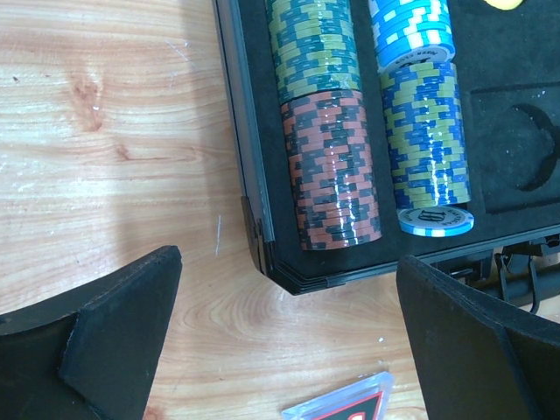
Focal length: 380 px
1. Is the distance from the camera to pixel 156,146 smaller than the distance from the camera to pixel 84,378? Reply YES or NO.
NO.
2. Distance of pixel 418,232 from the lens? Report lengths in centimetres. Reply in plain English.
I'd say 18.0 centimetres.
3. Which is further off, pixel 93,393 or pixel 256,156? Reply in plain English.
Pixel 256,156 is further.
4. Tell me the distance from the camera to pixel 34,110. Report lengths in centimetres. Reply in plain English.
It's about 19.1 centimetres away.
